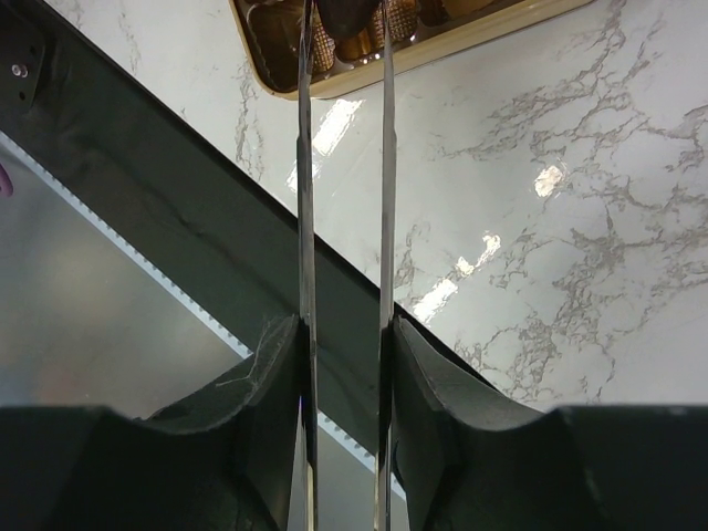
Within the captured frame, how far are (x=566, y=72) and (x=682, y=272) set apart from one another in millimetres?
128

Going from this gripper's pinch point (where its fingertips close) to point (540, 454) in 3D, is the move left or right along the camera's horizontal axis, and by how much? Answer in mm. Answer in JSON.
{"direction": "right", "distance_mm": 20}

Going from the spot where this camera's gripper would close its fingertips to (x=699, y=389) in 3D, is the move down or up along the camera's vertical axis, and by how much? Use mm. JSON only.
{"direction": "down", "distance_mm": 53}

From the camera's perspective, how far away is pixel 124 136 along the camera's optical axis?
1.090 feet

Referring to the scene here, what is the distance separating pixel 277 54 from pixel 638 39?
0.185 meters

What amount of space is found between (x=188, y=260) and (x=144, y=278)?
0.058 meters

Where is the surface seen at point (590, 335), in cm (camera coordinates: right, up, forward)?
(14.9, -4.3, 26.8)

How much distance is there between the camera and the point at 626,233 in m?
0.242

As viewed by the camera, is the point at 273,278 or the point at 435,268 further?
the point at 273,278

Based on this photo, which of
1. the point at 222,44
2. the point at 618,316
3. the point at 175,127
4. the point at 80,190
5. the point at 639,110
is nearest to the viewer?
the point at 639,110

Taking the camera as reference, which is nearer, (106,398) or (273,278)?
(273,278)

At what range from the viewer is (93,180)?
35.7 cm

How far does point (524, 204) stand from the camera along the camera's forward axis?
0.255 m

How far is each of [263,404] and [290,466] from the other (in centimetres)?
4.2

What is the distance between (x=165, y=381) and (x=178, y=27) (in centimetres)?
30.6

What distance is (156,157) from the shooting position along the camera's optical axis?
1.081ft

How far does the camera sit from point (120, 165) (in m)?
0.342

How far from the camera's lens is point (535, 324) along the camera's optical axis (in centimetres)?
27.7

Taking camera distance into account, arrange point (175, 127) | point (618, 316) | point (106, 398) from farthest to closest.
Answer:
point (106, 398)
point (175, 127)
point (618, 316)

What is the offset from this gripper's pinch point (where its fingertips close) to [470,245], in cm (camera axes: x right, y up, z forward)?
(7.7, 3.4, 12.5)

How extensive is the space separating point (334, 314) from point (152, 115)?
0.661ft

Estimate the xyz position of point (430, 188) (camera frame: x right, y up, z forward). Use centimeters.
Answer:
(4.9, 4.9, 27.1)

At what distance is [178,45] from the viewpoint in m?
0.297

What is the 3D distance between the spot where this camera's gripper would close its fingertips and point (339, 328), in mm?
177

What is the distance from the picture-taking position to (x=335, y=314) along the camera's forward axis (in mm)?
322

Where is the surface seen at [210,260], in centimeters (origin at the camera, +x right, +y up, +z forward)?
(-11.2, 0.5, 34.4)

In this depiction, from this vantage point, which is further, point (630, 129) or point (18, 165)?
point (18, 165)
